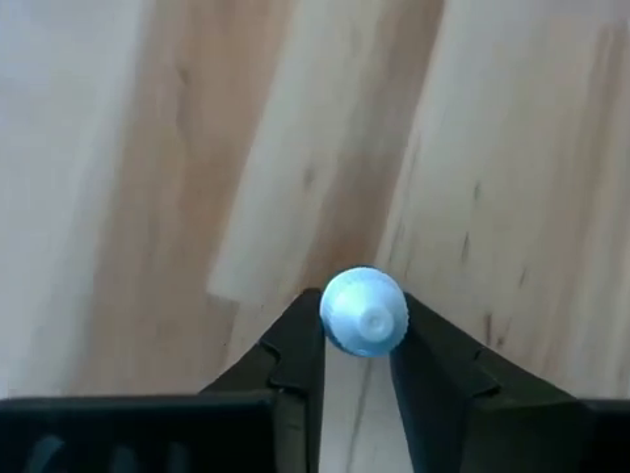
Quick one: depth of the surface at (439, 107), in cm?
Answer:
12.9
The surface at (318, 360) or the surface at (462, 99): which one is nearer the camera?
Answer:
surface at (318, 360)
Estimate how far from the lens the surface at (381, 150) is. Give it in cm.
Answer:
12.8
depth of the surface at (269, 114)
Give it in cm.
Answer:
12.9
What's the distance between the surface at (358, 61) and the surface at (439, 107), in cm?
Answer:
2.8
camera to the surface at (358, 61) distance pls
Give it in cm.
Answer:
13.1
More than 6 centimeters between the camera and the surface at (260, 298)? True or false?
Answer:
true
